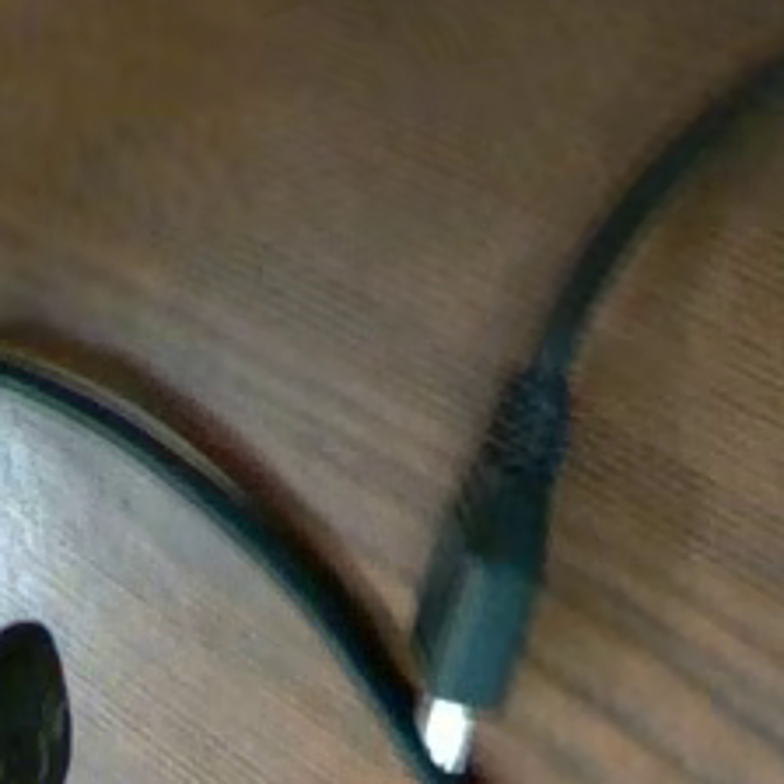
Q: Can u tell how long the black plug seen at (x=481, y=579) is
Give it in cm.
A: 5.7 cm
